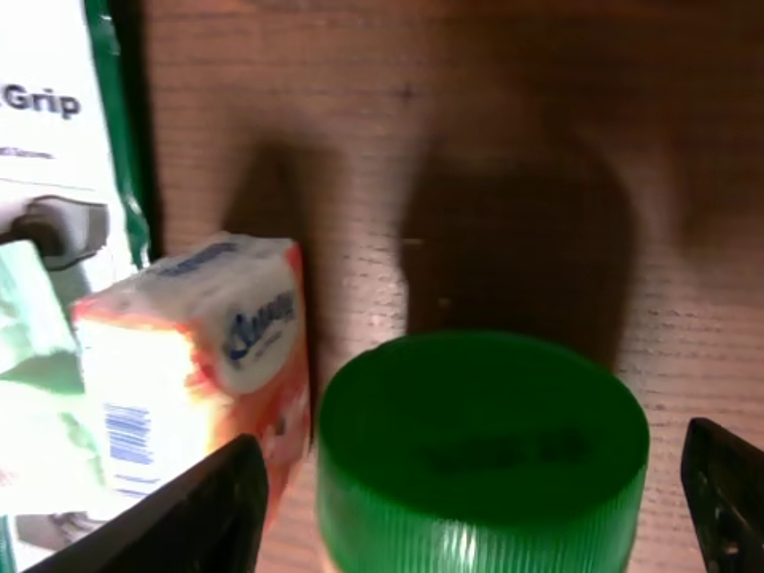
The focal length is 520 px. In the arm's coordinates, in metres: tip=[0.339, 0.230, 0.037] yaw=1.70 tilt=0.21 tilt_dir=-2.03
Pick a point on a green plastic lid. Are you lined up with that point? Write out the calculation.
Green plastic lid: at (486, 432)
Where the gripper would land: (460, 473)
Offset right in the image ≈ 0.005 m
Offset up in the image ≈ 0.008 m
Image right, in the arm's axes = (cos(yaw), sin(yaw)) = (cos(1.70), sin(1.70)) = (-0.129, 0.992)
Image up, in the arm's axes = (-sin(yaw), cos(yaw)) = (-0.992, -0.129)
Move = offset right * image right + offset up * image up = 0.005 * (-0.129, 0.992) + 0.008 * (-0.992, -0.129) = (-0.009, 0.004) m
Goal = tip + move = (0.339, 0.230) + (-0.009, 0.004) = (0.330, 0.234) m
Length of the move = sqrt((-0.009)^2 + 0.004^2) = 0.010 m
Lined up (within 0.02 m)? 0.010 < 0.02, so yes
